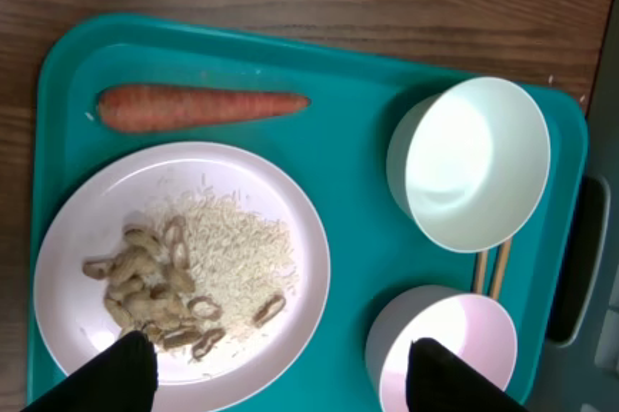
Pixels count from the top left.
- Which side border of the image, left or right, has more space between it and the carrot?
= right
- If this image were split down the middle into two tiles, which tile would lack the carrot, right or left?
= right
- Taking max over x of the image's centre point and the white plate at column 169, row 169, which would be picked, the centre or the object?
= the centre
